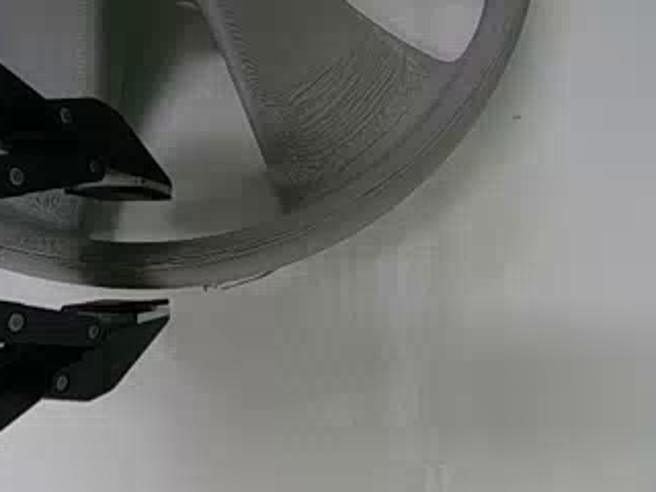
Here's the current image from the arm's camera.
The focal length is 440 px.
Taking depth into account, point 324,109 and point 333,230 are 6.3 cm apart.
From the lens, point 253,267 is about 15.4 cm away.
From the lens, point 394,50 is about 19.2 cm away.
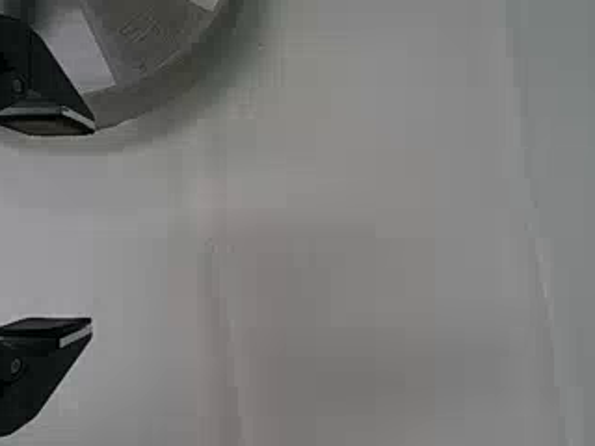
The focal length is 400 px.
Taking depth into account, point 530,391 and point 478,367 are 5.5 cm apart.
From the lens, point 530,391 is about 35.0 cm away.
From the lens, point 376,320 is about 31.6 cm away.
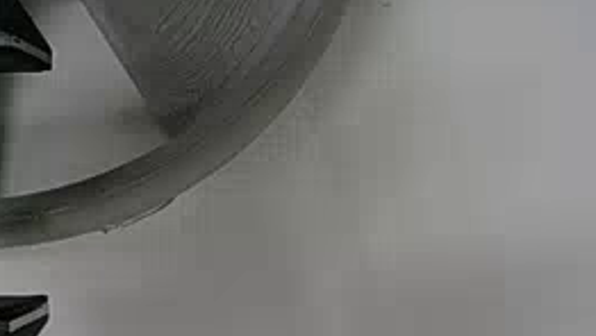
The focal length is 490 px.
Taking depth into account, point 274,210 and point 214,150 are 5.0 cm apart.
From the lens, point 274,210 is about 20.8 cm away.
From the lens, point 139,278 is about 19.4 cm away.
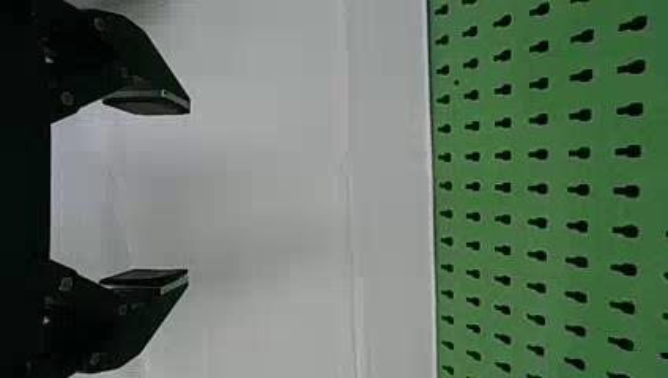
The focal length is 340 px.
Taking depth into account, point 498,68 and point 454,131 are 11.6 cm apart.
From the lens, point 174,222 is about 32.4 cm away.
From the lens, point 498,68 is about 51.5 cm away.
